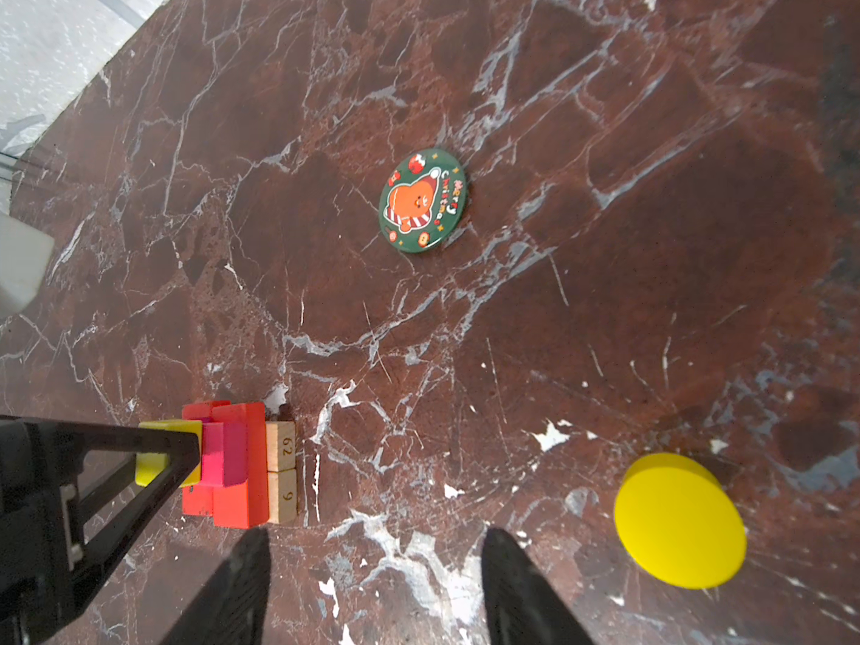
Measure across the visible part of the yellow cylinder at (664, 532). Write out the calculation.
Real size ≈ 3.0 cm
Opposite edges: (631, 556), (724, 491)
Size in the image = sqrt((724 - 631)^2 + (556 - 491)^2) = 113 px
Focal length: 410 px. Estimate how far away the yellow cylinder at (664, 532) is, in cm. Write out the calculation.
Distance = focal length * real size / size in the image = 410 * 3.0 / 113 = 10.9 cm
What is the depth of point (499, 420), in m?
0.177
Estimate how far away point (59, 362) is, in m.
0.444
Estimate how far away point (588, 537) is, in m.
0.154
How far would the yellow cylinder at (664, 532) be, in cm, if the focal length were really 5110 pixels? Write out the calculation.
Distance = focal length * real size / size in the image = 5110 * 3.0 / 113 = 135.7 cm
